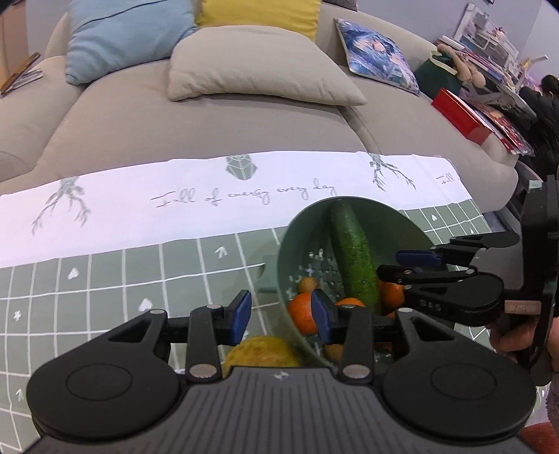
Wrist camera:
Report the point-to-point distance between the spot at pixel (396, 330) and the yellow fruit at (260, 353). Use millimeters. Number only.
131

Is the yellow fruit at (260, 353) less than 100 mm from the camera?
no

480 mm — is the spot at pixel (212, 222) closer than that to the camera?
yes

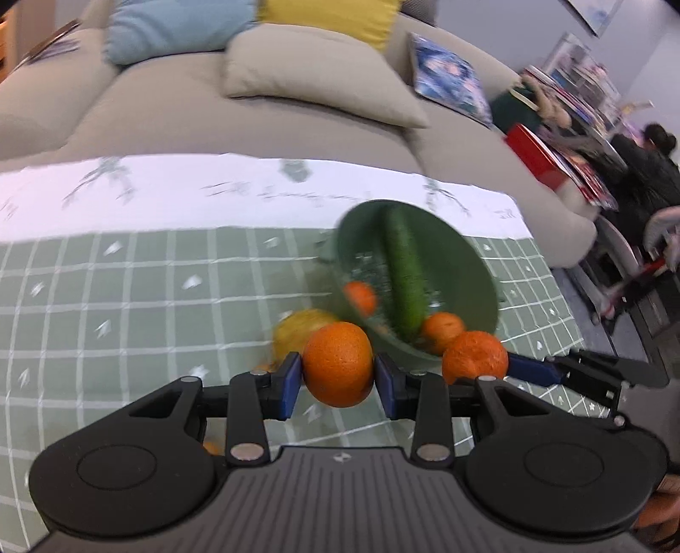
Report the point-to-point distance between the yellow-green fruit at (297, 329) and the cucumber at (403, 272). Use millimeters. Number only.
138

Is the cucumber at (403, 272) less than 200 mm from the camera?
no

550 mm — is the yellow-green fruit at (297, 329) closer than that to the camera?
yes

